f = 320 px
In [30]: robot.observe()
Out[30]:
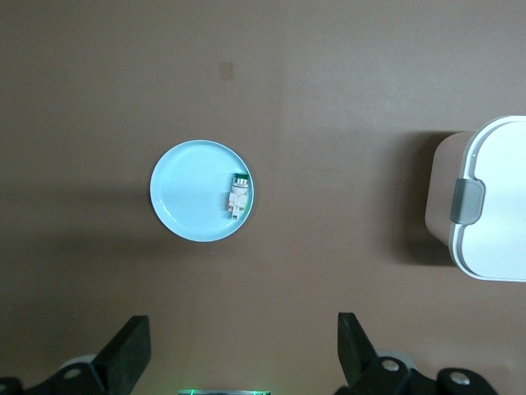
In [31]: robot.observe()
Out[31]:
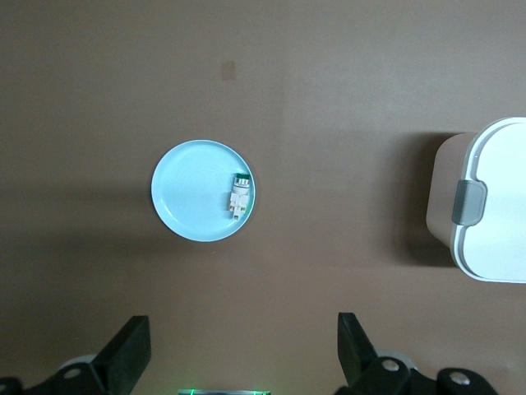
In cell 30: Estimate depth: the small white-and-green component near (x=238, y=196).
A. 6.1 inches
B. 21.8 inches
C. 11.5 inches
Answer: B.
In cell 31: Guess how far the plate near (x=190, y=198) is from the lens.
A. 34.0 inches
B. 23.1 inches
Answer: B.
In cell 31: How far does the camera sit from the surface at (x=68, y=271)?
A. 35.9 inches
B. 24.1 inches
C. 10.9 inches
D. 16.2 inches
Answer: B.
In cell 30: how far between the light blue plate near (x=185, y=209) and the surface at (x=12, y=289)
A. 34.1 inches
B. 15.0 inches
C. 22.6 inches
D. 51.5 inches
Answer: B.
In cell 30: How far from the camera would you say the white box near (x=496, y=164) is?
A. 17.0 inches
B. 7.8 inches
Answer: A.
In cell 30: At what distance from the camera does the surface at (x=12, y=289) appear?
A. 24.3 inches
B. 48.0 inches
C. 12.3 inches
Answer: A.
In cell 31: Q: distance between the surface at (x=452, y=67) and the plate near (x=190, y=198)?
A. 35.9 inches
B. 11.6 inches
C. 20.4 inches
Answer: C.
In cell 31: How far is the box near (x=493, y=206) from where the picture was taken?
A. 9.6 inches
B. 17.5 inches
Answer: B.
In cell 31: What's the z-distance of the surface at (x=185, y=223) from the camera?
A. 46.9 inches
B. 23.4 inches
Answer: B.
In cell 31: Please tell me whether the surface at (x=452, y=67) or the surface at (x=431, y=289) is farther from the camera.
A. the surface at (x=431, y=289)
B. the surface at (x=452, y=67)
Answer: A.
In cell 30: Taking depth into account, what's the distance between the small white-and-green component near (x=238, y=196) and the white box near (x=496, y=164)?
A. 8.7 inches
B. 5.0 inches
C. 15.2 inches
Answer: C.
